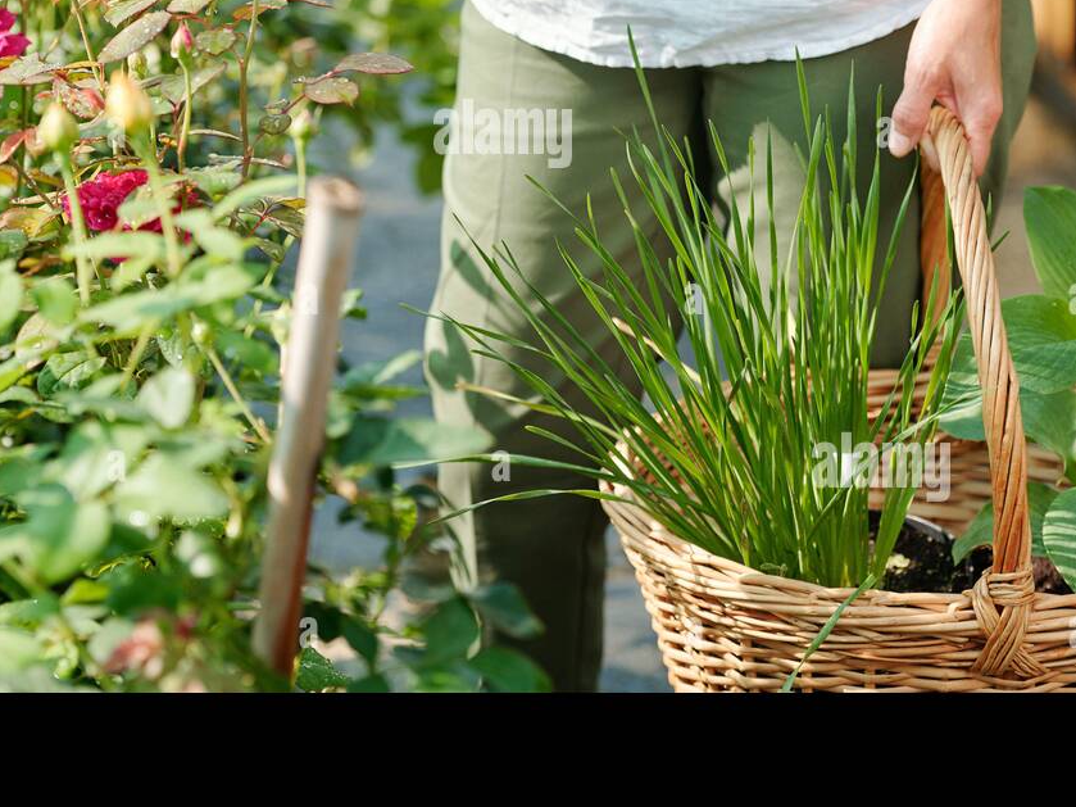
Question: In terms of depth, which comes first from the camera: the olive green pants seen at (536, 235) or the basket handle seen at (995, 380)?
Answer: The basket handle.

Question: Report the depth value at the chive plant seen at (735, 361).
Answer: Approx. 1.63 metres.

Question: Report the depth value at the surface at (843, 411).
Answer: Approx. 1.64 metres.

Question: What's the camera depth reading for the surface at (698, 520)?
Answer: Approx. 1.65 metres.

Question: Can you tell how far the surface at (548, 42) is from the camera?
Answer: Approx. 1.95 metres.

